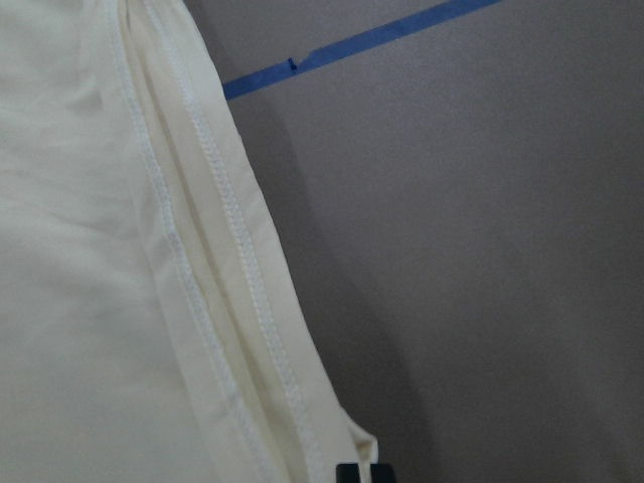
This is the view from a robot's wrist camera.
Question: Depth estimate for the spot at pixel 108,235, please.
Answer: 21.6 cm.

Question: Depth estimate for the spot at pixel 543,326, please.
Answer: 18.8 cm.

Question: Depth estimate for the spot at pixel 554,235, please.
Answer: 19.6 cm.

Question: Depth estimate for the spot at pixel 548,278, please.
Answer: 19.3 cm.

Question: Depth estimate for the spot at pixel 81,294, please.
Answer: 21.5 cm.

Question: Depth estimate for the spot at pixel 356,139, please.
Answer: 21.9 cm.

